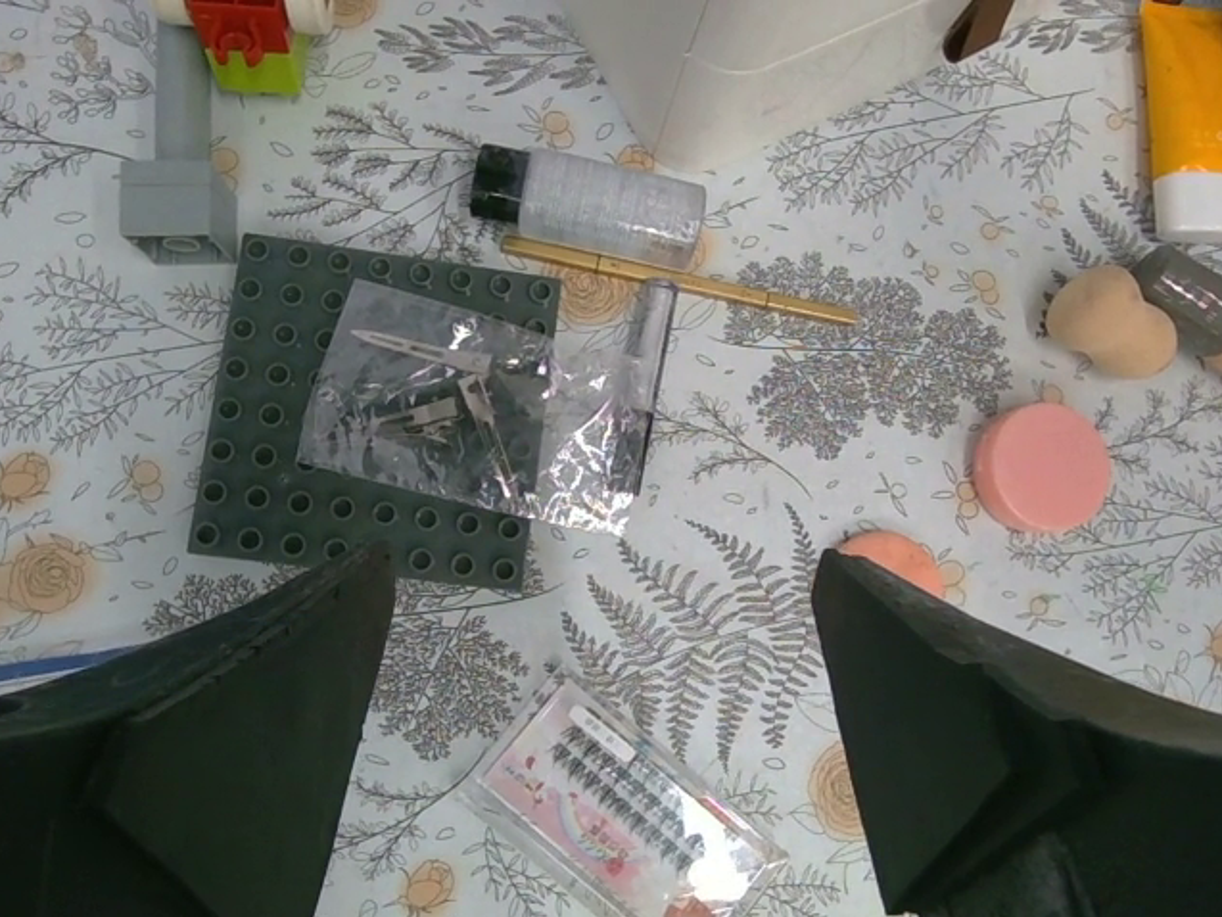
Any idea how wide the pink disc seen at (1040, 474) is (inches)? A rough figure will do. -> 2 in
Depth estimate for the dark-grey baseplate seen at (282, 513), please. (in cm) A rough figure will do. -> 31 cm
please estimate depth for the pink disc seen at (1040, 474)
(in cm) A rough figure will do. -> 35 cm
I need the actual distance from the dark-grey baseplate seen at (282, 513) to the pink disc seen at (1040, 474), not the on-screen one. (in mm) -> 307 mm
